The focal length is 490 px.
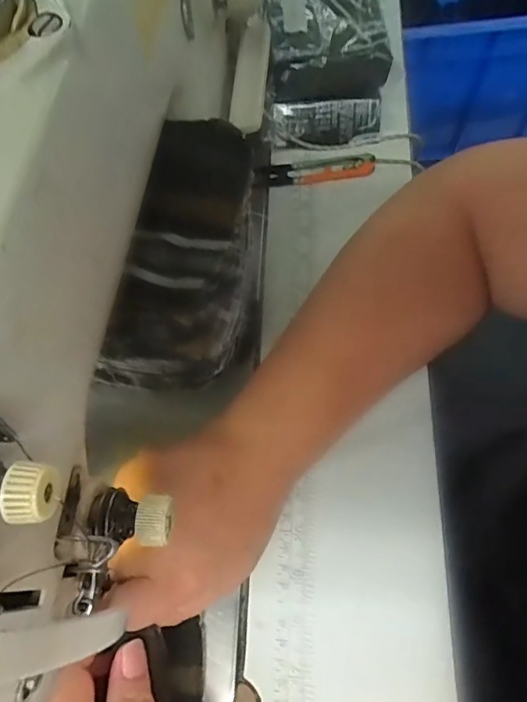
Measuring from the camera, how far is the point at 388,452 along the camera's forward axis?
12.22 inches

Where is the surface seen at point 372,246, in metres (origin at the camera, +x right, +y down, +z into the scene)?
(0.066, -0.063, 0.299)

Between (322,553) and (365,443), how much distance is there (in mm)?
72

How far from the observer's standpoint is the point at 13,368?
0.144 meters

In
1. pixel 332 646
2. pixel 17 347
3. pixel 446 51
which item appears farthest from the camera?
pixel 446 51

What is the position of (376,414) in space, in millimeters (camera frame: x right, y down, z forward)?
(73, 41, 315)

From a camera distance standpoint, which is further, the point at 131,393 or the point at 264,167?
the point at 264,167

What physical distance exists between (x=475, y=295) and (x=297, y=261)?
0.137 m

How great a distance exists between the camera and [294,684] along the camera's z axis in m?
0.271

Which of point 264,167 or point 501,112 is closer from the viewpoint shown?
point 264,167

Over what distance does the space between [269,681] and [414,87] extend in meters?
0.644

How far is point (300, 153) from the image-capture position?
0.409m

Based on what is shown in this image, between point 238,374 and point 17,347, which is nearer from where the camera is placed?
point 17,347

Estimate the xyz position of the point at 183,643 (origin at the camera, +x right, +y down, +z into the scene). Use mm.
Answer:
(-46, 168, 278)

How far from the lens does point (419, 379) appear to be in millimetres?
317

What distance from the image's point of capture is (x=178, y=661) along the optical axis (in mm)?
275

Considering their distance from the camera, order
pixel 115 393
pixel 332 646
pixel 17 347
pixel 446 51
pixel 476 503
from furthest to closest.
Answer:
pixel 446 51, pixel 476 503, pixel 115 393, pixel 332 646, pixel 17 347

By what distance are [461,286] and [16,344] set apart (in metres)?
0.244

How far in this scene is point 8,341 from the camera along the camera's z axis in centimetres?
14.3

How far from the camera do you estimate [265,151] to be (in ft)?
1.323

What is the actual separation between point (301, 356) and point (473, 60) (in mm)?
489

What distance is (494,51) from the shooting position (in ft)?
1.844

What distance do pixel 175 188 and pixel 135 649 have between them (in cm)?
24.1
